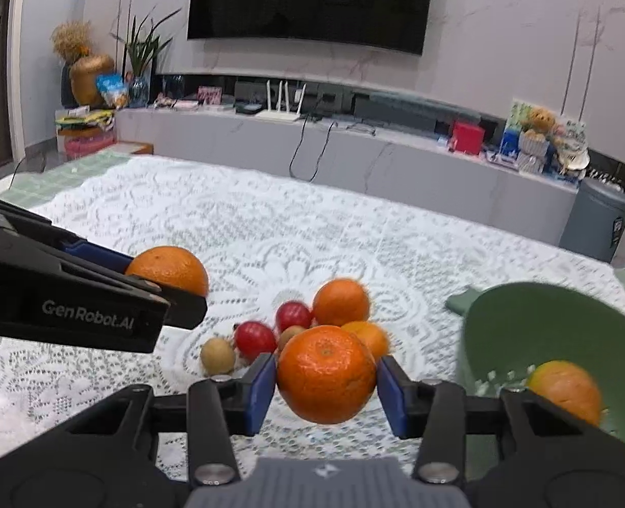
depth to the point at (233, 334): 27.5 cm
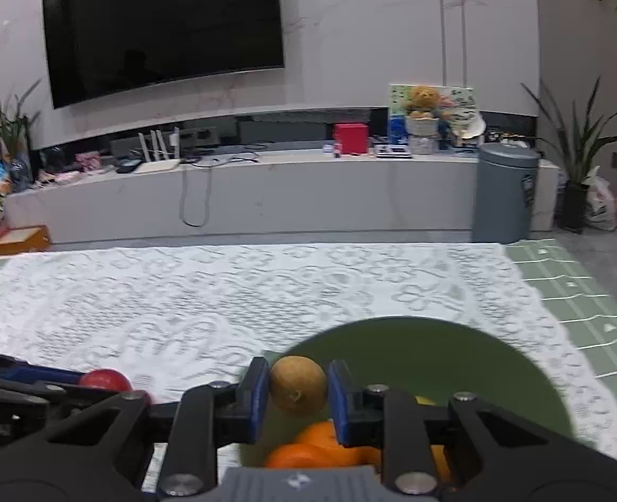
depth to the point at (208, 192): 164.3 cm
